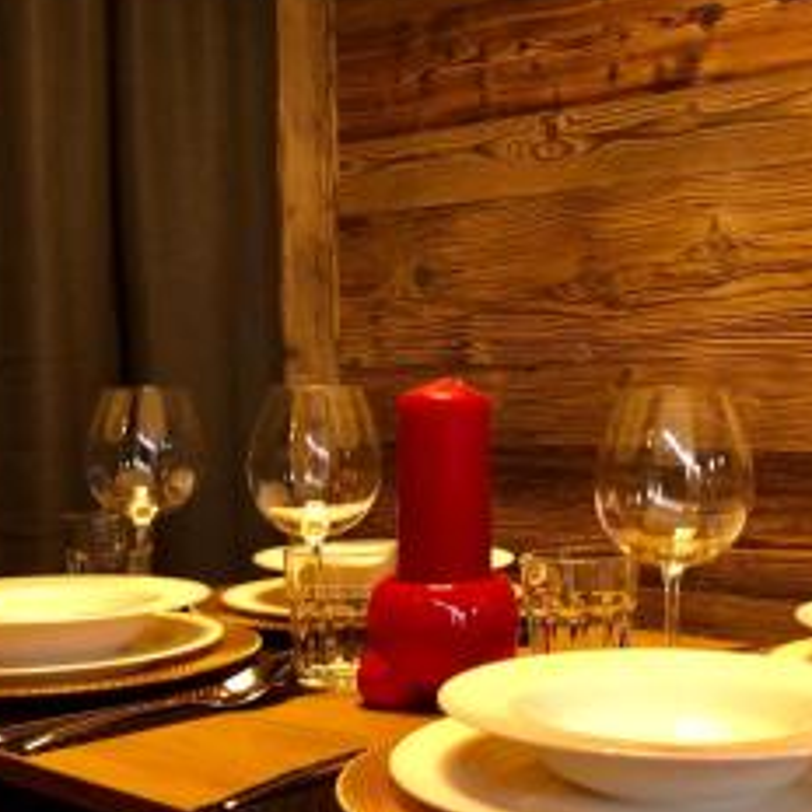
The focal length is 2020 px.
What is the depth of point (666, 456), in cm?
122.6
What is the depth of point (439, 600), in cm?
124.6
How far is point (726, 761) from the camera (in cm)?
90.9
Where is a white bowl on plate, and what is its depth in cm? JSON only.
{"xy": [677, 719], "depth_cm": 108.3}
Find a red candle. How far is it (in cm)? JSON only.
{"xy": [439, 554], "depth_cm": 126.8}
